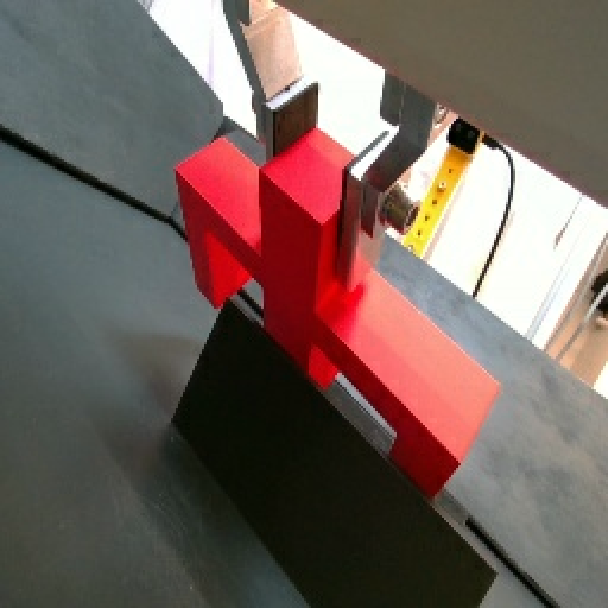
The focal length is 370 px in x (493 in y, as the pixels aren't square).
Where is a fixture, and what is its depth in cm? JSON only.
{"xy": [298, 488], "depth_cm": 13.6}
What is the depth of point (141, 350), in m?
0.192
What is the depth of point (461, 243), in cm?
54.6
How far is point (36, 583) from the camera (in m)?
0.083
